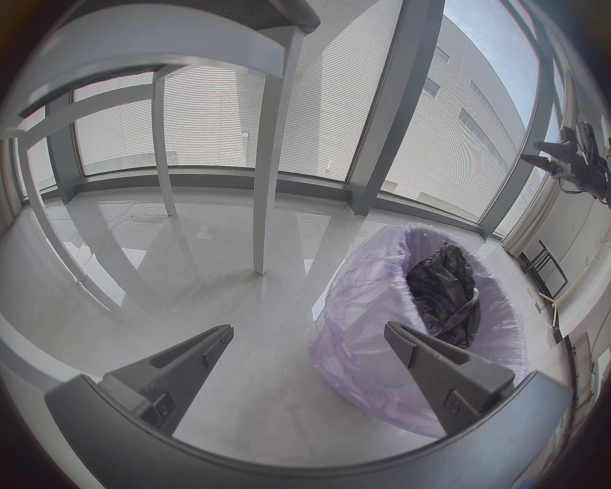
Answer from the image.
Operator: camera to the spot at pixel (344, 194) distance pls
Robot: 681 mm or so.
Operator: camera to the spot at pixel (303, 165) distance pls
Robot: 644 mm or so.
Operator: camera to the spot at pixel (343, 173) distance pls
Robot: 689 mm or so.
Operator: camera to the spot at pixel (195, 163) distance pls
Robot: 551 mm or so.
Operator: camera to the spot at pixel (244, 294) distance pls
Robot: 318 mm or so.
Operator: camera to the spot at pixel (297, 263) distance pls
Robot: 412 mm or so.
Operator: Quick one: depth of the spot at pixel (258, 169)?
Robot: Around 206 mm.
